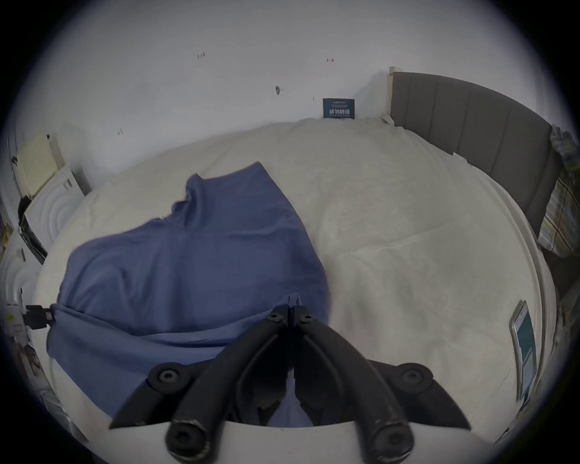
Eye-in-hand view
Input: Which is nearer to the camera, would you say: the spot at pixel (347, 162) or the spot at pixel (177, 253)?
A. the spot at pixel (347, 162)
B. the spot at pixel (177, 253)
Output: B
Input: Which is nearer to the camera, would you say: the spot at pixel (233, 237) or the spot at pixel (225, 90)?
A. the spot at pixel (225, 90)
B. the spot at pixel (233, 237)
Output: B
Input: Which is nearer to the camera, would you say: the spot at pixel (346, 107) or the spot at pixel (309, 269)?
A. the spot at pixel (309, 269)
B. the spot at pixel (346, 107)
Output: A
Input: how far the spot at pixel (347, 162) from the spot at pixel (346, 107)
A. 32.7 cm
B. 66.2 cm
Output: B
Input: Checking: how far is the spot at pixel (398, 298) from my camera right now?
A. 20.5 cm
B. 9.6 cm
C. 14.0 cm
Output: C
